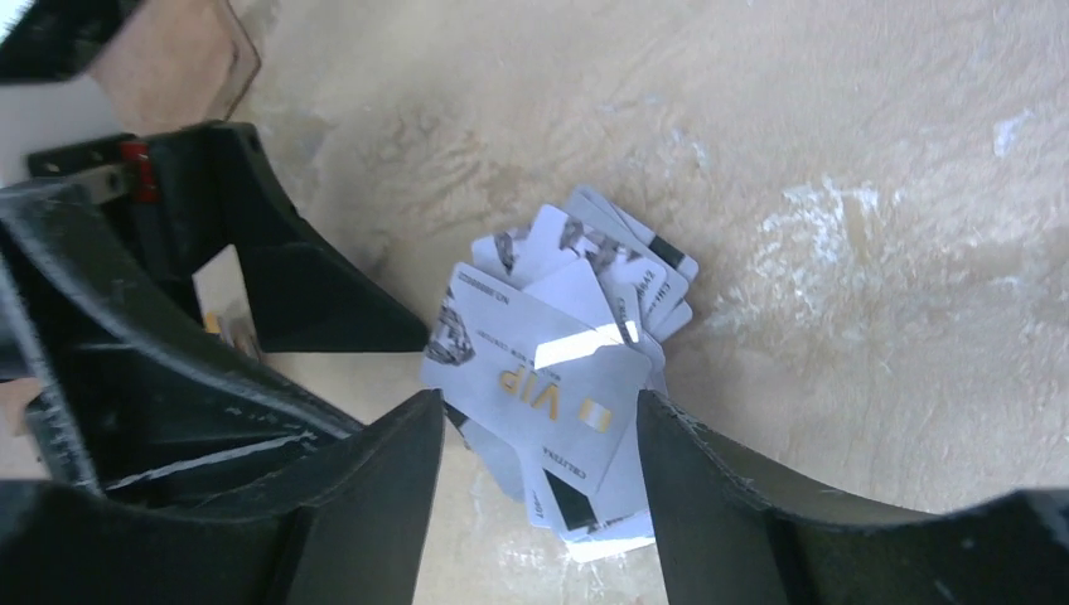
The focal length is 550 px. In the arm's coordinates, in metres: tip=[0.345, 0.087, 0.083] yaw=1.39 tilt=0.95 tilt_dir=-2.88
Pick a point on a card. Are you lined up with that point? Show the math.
Card: at (536, 377)
Going straight down, the gripper lands at: (602, 389)
Error right in the image ≈ -0.026 m
Error up in the image ≈ 0.003 m
Image right, in the arm's axes = (cos(yaw), sin(yaw)) = (cos(1.39), sin(1.39)) = (0.180, 0.984)
Image up, in the arm's axes = (-sin(yaw), cos(yaw)) = (-0.984, 0.180)
Move = error right * image right + error up * image up = -0.026 * (0.180, 0.984) + 0.003 * (-0.984, 0.180) = (-0.008, -0.025) m
Target = tip + move = (0.345, 0.087) + (-0.008, -0.025) = (0.337, 0.062) m
Distance to move = sqrt((-0.008)^2 + (-0.025)^2) = 0.026 m
Lined up (within 0.02 m)? 0.026 >= 0.02, so no
